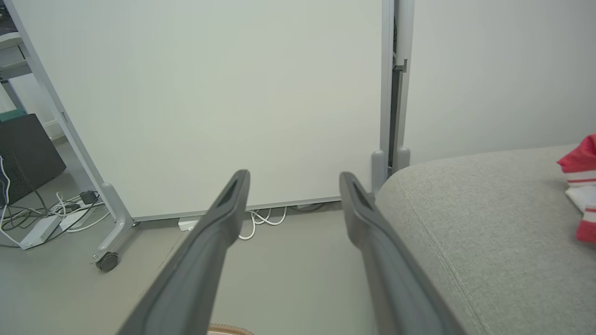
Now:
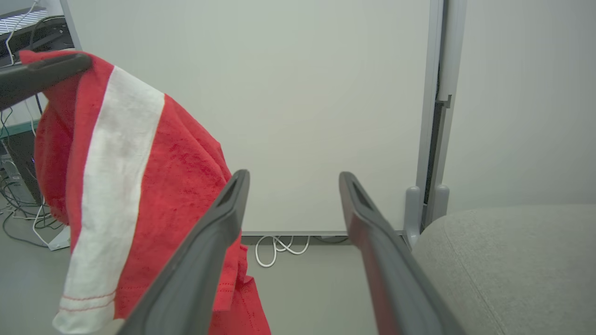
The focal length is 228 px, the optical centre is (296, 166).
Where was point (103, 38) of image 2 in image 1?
[48, 18]
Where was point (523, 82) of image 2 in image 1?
[471, 43]
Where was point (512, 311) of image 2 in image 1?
[449, 238]
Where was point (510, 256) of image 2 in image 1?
[450, 195]
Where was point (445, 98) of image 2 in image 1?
[401, 63]
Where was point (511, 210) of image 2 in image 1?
[457, 159]
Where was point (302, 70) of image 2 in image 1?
[262, 41]
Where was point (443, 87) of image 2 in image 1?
[399, 52]
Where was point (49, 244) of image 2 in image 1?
[21, 243]
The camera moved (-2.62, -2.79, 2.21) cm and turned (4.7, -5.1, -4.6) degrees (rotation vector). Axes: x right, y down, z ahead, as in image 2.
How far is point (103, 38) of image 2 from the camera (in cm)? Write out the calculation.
Same point in image 1: (48, 18)
Lens distortion: too large to triangulate
Depth by eye ~ 62.7 cm
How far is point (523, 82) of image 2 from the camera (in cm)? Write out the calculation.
Same point in image 1: (471, 43)
Lens distortion: too large to triangulate
Depth by eye ~ 53.0 cm
